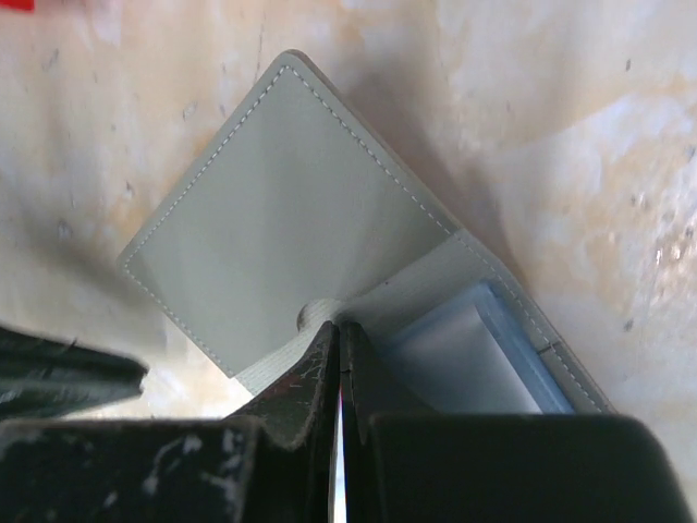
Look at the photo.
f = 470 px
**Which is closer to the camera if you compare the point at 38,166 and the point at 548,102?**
point at 548,102

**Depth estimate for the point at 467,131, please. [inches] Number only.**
4.7

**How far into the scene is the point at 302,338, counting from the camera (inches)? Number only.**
6.0

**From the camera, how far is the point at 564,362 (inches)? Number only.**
4.8

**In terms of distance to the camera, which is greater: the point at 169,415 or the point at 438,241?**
point at 169,415

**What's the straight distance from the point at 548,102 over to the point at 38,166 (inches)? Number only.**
7.4

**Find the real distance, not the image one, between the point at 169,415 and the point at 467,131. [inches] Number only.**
6.6

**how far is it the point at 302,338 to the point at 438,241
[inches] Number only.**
2.2

